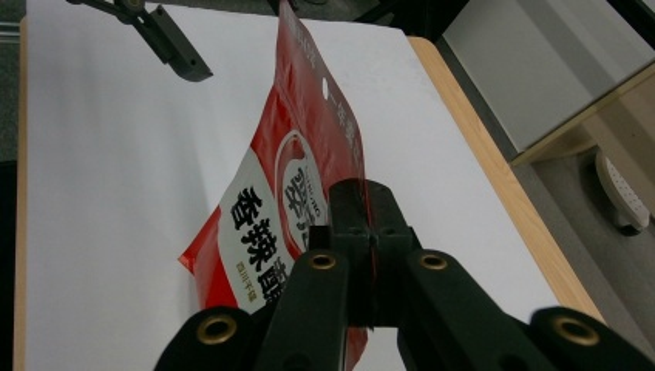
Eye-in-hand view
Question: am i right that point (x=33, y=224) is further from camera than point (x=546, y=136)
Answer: No.

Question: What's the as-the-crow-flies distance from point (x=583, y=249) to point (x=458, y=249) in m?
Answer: 1.38

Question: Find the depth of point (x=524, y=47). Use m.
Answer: 1.34

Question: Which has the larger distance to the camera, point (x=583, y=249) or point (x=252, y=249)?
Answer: point (x=583, y=249)

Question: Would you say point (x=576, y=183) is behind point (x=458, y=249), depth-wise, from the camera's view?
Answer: Yes.

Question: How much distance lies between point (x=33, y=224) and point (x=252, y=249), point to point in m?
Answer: 0.19

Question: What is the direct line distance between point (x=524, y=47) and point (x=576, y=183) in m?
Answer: 0.74

